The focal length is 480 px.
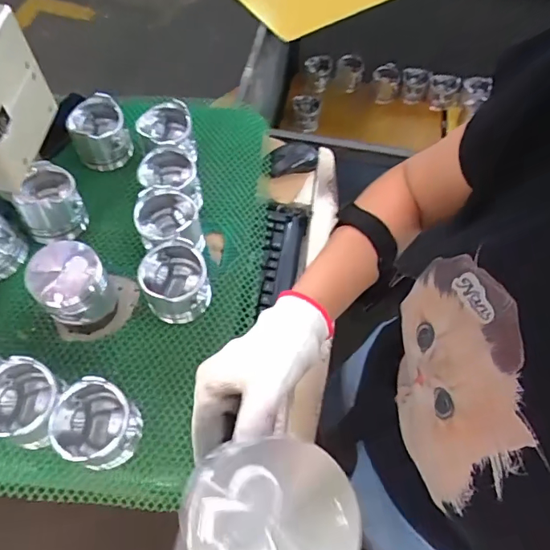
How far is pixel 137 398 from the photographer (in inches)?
25.00

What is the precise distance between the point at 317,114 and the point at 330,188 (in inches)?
25.96

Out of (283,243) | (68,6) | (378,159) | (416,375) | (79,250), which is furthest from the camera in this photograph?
(68,6)

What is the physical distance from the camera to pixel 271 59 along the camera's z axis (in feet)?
3.88

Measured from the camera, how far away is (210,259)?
734 mm

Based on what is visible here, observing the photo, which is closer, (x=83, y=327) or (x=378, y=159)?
(x=83, y=327)

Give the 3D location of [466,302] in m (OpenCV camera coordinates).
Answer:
(0.122, 0.017, 0.305)

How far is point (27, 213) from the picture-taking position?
677 mm

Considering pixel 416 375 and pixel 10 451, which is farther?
pixel 10 451

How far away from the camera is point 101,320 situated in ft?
2.19

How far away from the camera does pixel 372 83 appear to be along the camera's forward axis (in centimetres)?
152.0

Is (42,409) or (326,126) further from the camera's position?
(326,126)

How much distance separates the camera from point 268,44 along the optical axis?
1.14 meters

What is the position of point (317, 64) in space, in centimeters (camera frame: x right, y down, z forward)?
(13.3, -65.8, 149.9)

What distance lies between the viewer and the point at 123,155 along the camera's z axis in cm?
83.2

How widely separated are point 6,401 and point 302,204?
1.835 ft

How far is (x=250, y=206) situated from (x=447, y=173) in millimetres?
445

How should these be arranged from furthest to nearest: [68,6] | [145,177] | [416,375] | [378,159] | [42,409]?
[68,6], [378,159], [145,177], [42,409], [416,375]

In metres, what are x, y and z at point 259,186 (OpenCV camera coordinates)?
(-0.027, -0.158, 0.856)

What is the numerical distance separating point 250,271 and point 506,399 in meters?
0.52

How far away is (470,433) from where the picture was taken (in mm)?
283

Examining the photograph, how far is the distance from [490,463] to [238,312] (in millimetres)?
478

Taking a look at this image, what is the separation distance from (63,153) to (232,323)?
418 mm
